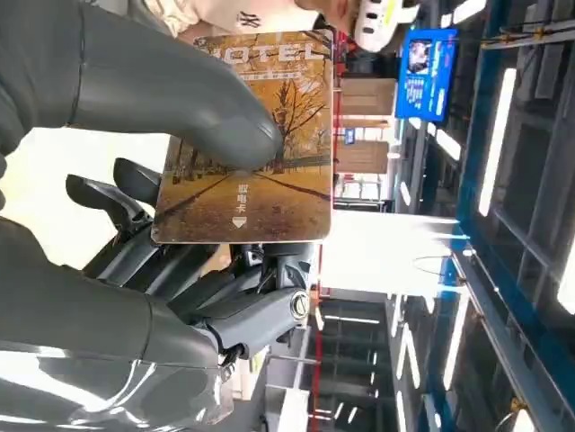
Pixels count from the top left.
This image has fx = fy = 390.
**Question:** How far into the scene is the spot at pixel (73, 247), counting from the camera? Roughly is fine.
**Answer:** 61 cm

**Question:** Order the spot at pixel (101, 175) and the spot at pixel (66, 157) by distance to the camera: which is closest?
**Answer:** The spot at pixel (66, 157)

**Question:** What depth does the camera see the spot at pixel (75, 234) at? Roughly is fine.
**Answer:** 61 cm

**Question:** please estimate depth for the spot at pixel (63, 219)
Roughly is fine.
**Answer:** 58 cm

